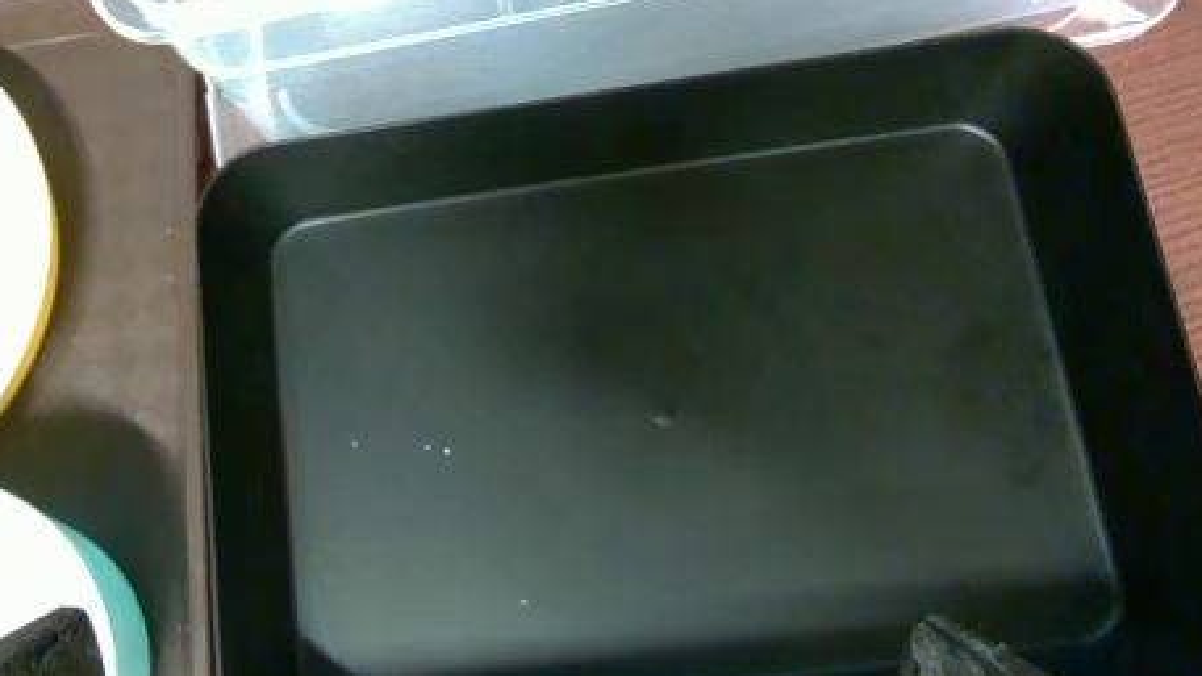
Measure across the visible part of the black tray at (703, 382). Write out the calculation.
Actual size ≈ 26.9 cm
Edges: (212, 459), (1188, 355)
Size in pixels = √((1188 − 212)² + (459 − 355)²) = 982 px
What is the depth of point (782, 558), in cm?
26.1
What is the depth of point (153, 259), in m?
0.299
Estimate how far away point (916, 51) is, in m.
0.251
